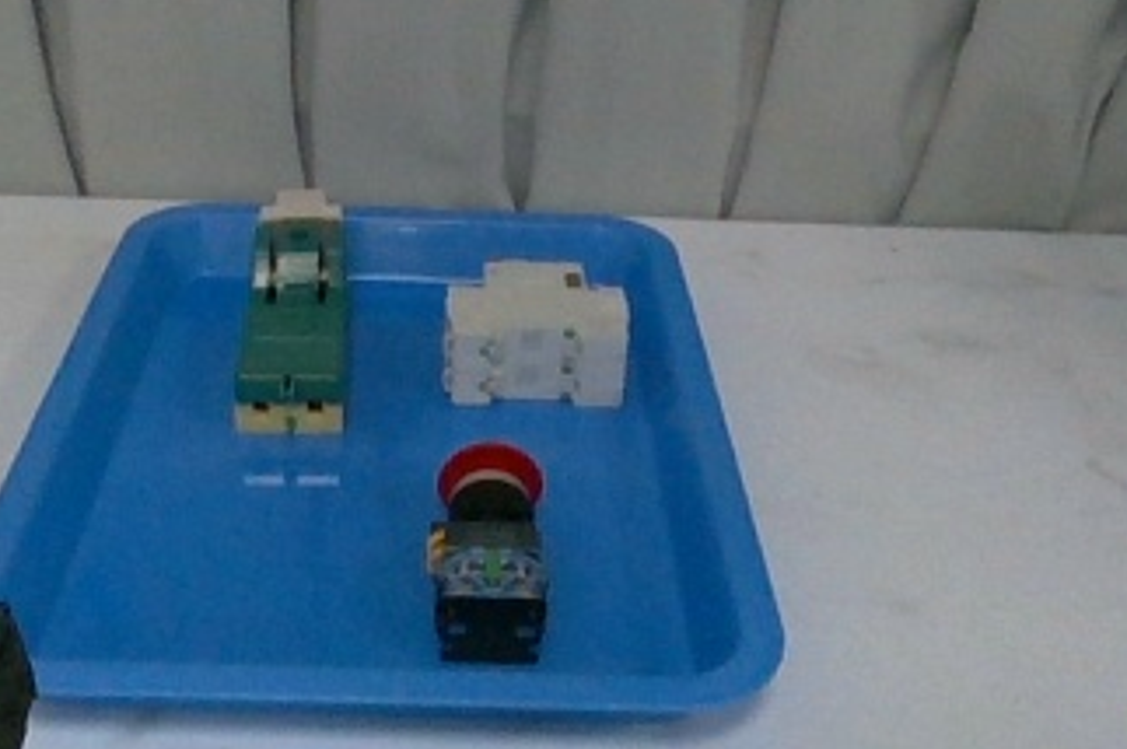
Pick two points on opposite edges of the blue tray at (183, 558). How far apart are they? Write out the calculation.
Real size ≈ 26.2 cm
Opposite edges: (19, 453), (736, 469)
Apparent size = √((736 − 19)² + (469 − 453)²) = 717 px
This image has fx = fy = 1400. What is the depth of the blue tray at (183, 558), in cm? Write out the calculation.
Distance from the camera = focal length × real size ÷ apparent size = 1400 × 26.2 ÷ 717 = 51.2 cm
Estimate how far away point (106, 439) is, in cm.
55.5
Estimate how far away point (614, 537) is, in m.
0.522
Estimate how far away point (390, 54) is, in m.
0.702
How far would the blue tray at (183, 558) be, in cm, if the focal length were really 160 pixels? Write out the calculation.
Distance from the camera = focal length × real size ÷ apparent size = 160 × 26.2 ÷ 717 = 5.8 cm
